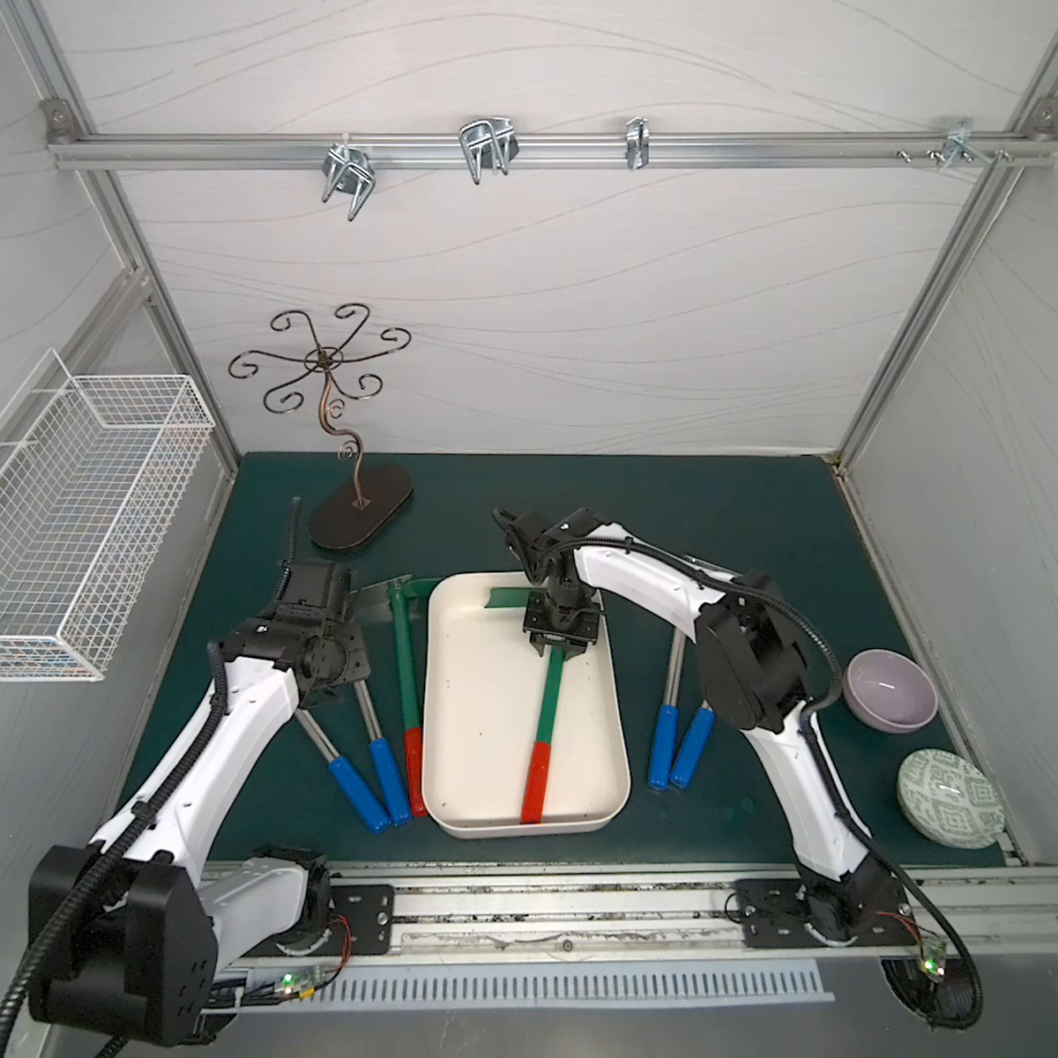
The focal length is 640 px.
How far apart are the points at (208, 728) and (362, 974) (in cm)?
42.8
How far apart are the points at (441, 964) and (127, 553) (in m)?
0.564
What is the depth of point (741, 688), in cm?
57.7
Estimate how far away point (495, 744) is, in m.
0.876
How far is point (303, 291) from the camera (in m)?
0.998
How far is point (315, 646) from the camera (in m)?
0.590
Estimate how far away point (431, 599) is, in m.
0.951
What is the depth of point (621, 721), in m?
0.831
